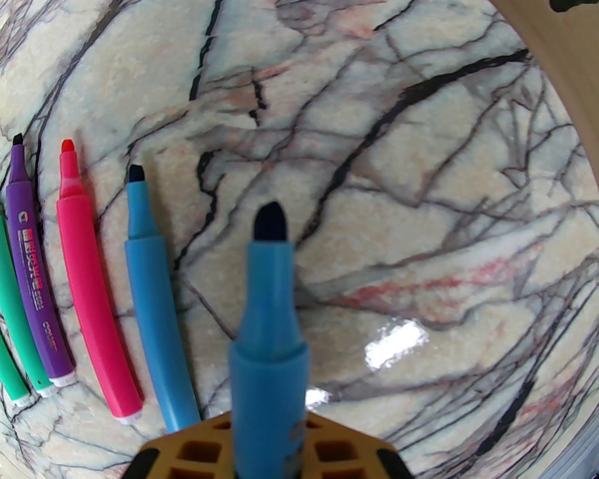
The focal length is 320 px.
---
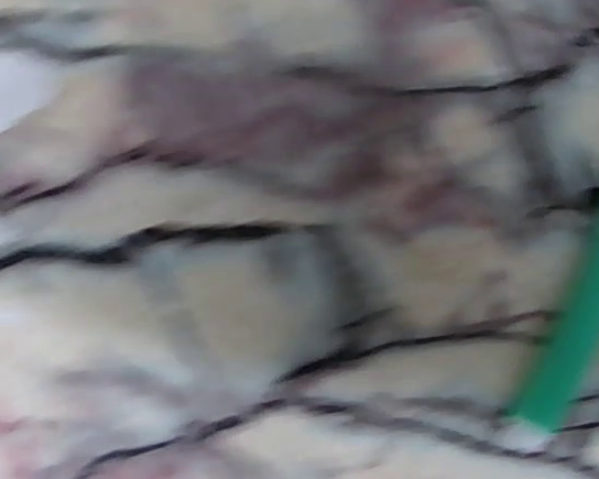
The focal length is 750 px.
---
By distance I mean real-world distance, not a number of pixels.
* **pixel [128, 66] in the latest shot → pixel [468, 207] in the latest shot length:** 3.8 in
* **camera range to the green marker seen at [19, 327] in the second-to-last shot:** 4.4 in
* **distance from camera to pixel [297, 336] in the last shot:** 7.4 in
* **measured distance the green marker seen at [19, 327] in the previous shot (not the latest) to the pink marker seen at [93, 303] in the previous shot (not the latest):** 2.4 in
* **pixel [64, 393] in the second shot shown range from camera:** 7.0 in
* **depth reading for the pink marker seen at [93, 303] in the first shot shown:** 4.1 in
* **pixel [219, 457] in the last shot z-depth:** 7.2 in
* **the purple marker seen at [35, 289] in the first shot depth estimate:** 4.3 in
